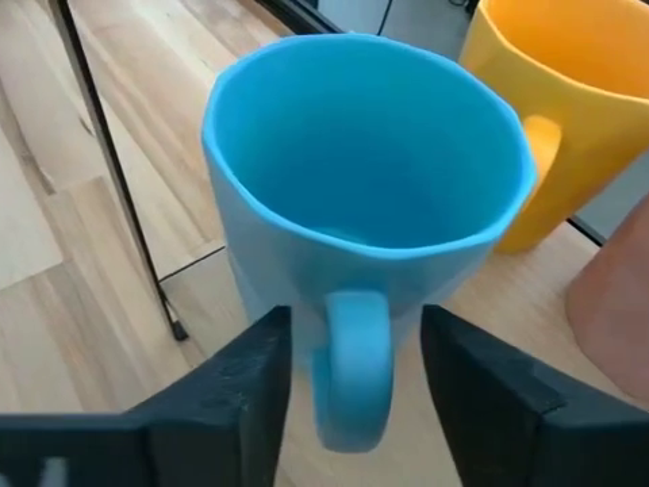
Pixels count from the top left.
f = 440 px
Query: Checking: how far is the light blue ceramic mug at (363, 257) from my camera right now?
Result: 93 mm
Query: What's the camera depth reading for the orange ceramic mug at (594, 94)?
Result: 141 mm
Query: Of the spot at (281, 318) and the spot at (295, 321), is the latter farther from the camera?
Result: yes
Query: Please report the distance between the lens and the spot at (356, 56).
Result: 141 mm
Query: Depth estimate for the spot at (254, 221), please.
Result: 99 mm
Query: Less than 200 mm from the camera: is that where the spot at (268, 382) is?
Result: yes
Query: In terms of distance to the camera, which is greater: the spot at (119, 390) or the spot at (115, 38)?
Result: the spot at (115, 38)
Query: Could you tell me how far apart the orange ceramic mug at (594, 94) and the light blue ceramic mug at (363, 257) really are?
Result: 106 mm
